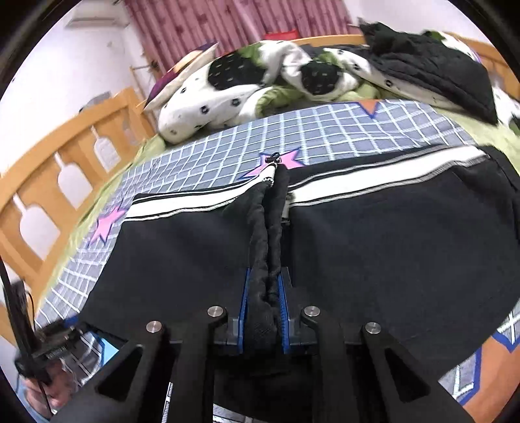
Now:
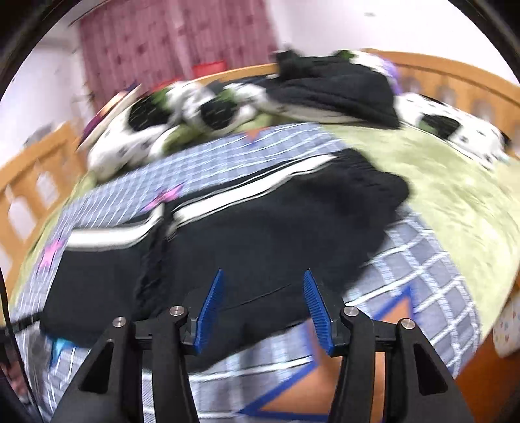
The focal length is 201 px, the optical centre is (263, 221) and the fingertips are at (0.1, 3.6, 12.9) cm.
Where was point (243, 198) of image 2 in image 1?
[402, 181]
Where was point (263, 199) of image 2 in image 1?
[423, 186]
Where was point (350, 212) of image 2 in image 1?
[510, 224]
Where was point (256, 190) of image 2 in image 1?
[412, 173]
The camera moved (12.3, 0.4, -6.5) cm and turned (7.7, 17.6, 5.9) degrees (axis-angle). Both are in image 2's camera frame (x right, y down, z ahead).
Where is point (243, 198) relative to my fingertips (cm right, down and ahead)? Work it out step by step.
In image 1: (402, 181)
Lens distortion: too large to triangulate
Depth: about 30.4 cm
Right of the camera = (x - centre x) * depth / focal length = (243 - 263) * 30.4 / 201 = -3.0 cm
Down from the camera = (y - centre y) * depth / focal length = (198 - 221) * 30.4 / 201 = -3.5 cm
From the fingertips = (right, down, depth) - fingertips = (-3.0, -3.5, 30.4) - (0.1, 3.6, 12.9) = (-3.1, -7.1, 17.5) cm
Would closing now pinch that exact spot? no
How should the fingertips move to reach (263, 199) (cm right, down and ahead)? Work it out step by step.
In image 1: (423, 186)
Lens distortion: too large to triangulate
Depth: about 28.8 cm
Right of the camera = (x - centre x) * depth / focal length = (263 - 263) * 28.8 / 201 = 0.0 cm
Down from the camera = (y - centre y) * depth / focal length = (199 - 221) * 28.8 / 201 = -3.2 cm
From the fingertips = (right, down, depth) - fingertips = (0.0, -3.2, 28.8) - (0.1, 3.6, 12.9) = (-0.1, -6.8, 15.9) cm
Would closing now pinch that exact spot? no
